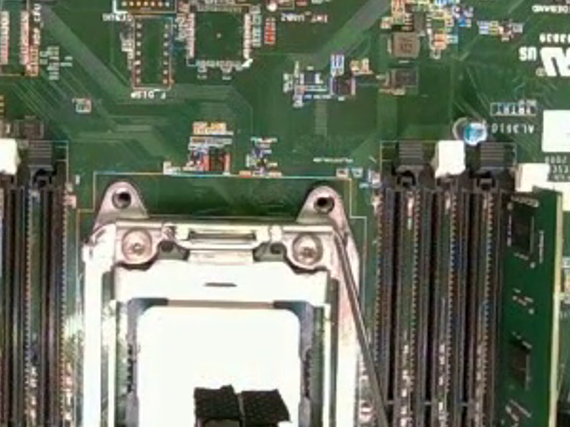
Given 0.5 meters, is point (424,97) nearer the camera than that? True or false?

true

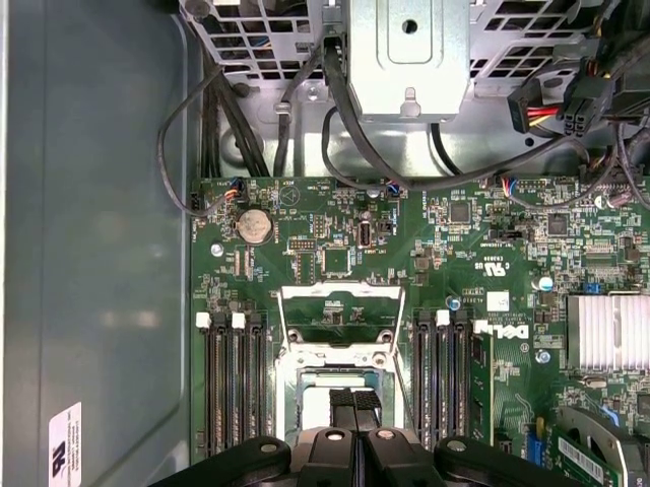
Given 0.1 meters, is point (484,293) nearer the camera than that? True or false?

false

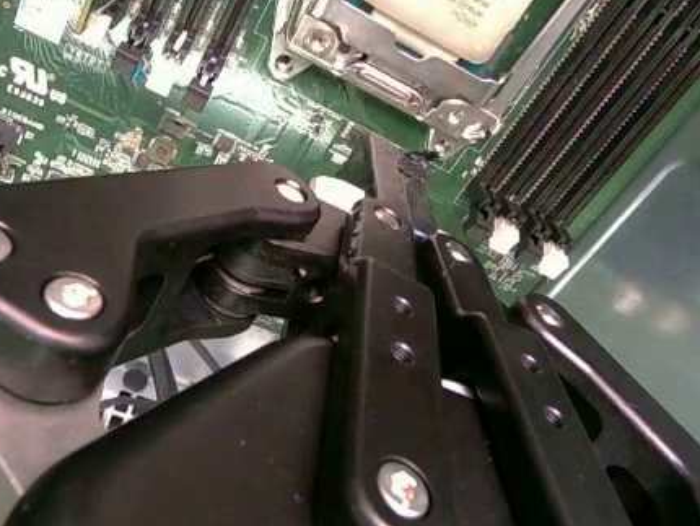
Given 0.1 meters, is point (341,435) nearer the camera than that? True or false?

true

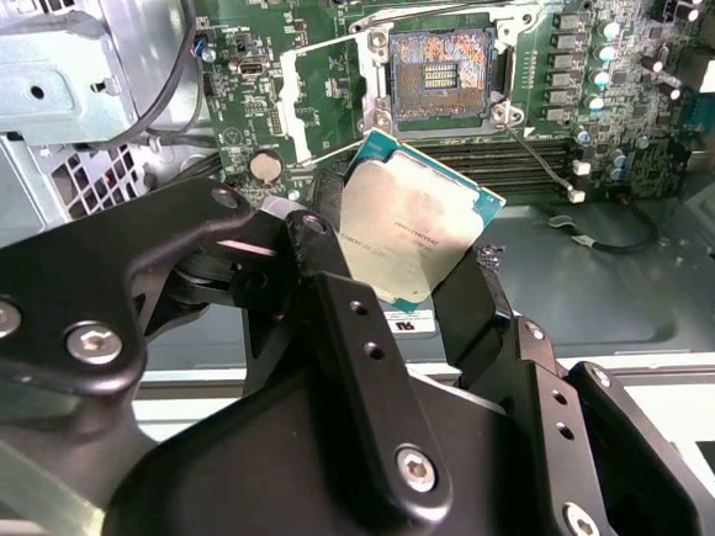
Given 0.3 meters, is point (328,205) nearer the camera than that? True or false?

true

